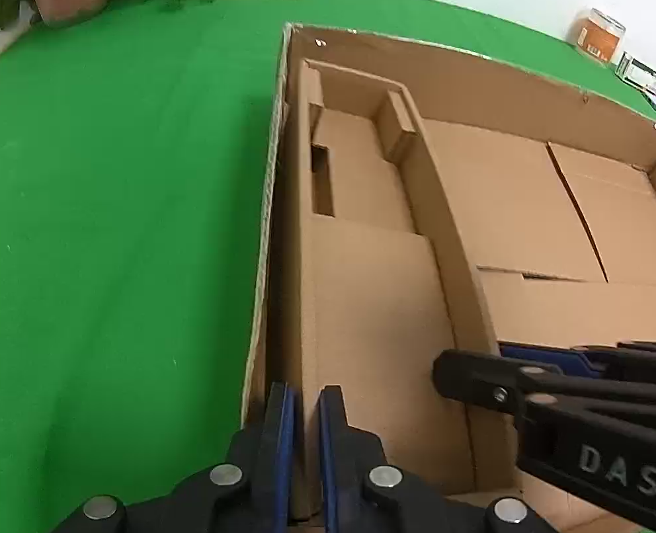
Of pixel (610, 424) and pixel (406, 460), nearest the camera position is pixel (610, 424).
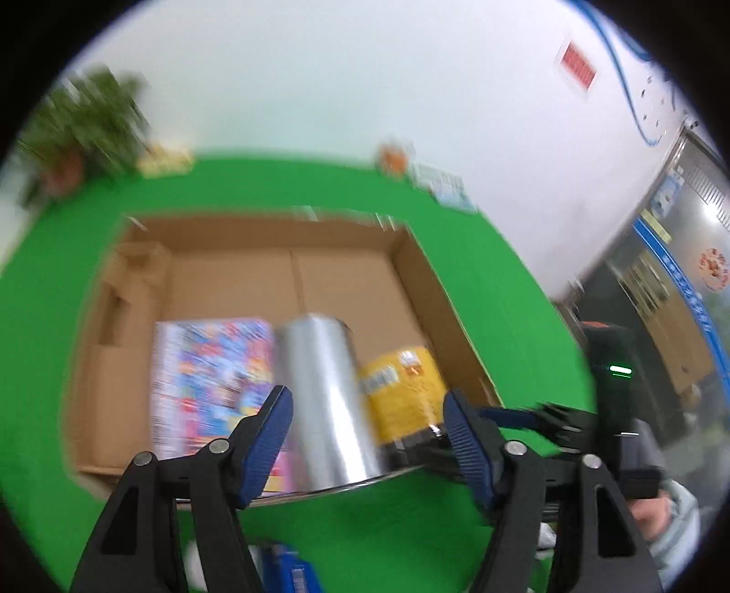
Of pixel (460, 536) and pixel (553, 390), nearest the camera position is pixel (460, 536).
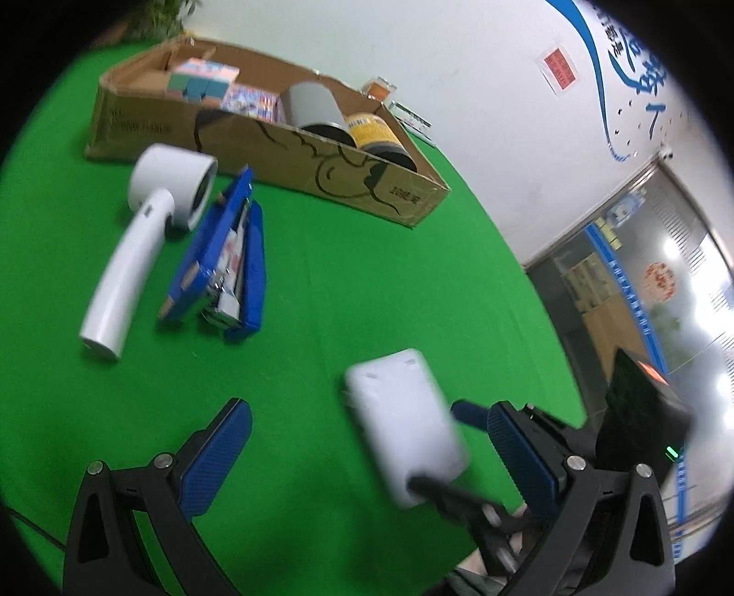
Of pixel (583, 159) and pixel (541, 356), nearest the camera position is pixel (541, 356).
